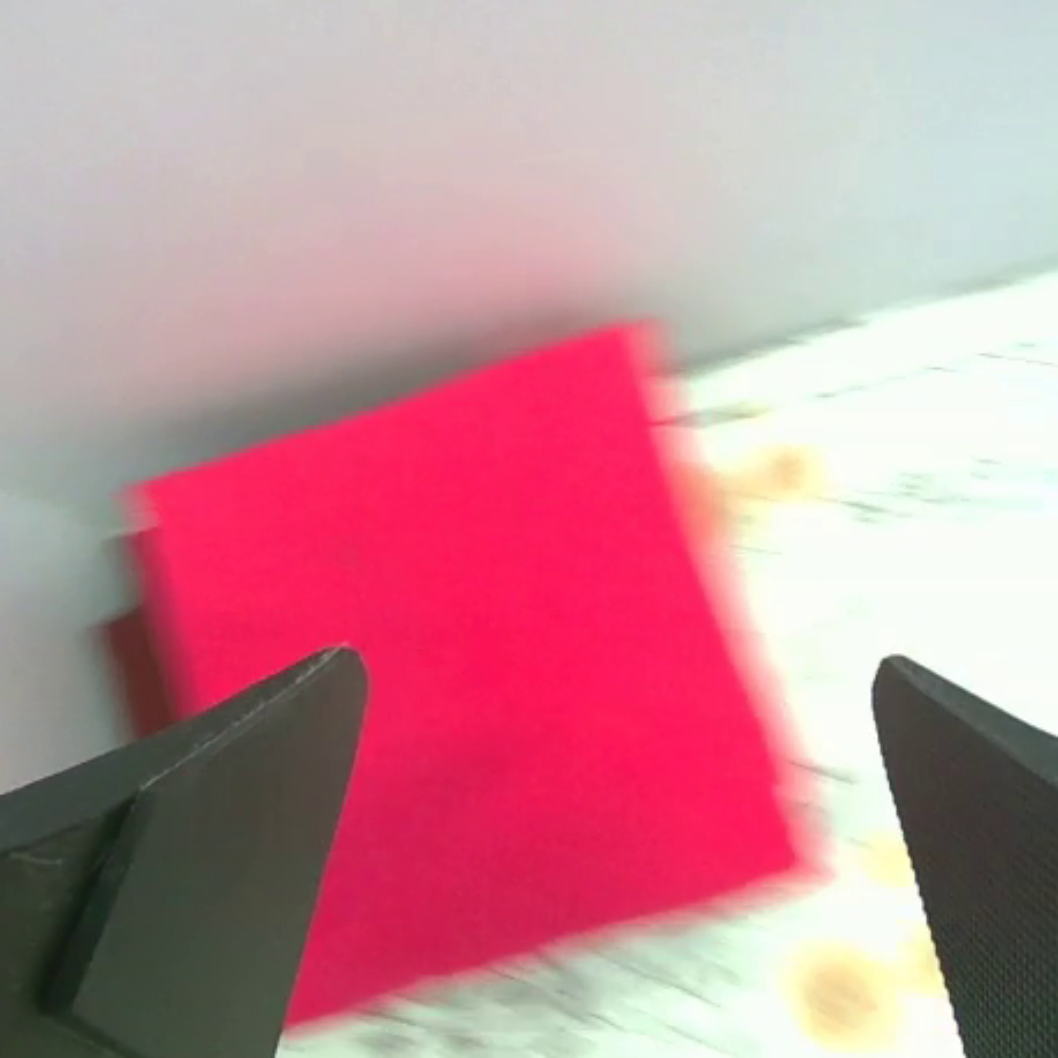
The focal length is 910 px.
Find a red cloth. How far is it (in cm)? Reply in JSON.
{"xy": [562, 779], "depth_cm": 33.8}
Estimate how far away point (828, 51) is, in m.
0.236
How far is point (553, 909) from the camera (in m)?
0.325
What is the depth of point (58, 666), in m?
0.378
